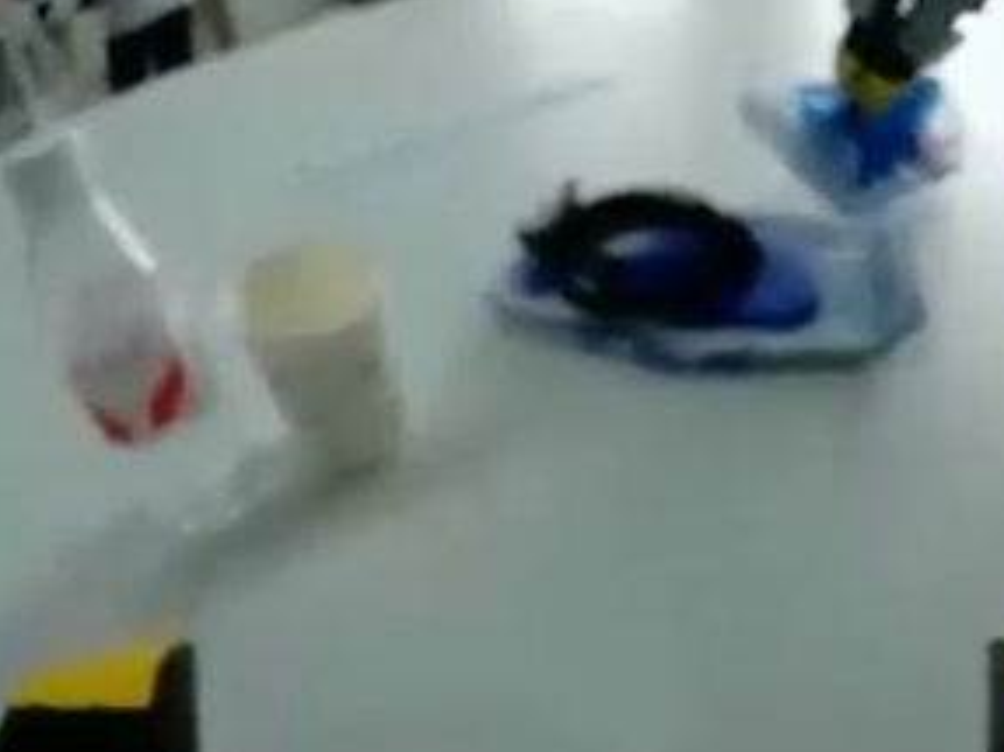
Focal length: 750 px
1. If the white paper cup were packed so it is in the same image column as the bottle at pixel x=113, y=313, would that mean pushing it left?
Yes
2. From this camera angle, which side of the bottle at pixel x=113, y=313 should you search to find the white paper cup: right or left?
Right
